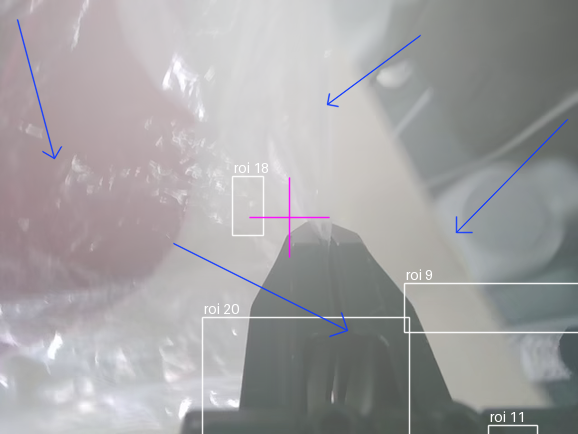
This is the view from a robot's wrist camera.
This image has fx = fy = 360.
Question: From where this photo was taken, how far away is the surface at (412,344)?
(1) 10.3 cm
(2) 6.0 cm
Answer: 2

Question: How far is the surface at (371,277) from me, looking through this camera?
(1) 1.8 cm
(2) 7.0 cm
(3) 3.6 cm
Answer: 2

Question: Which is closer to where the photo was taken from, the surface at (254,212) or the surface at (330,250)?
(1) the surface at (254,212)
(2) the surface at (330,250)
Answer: 2

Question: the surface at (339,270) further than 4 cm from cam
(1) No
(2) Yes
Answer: 2

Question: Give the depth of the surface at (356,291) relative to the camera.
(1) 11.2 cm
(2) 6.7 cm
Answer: 2

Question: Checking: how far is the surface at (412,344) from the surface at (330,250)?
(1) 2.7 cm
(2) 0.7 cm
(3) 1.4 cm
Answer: 1

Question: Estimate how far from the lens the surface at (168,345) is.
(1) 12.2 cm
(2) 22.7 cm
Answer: 1

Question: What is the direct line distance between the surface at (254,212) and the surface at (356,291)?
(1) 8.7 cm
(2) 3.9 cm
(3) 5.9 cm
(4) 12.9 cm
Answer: 3

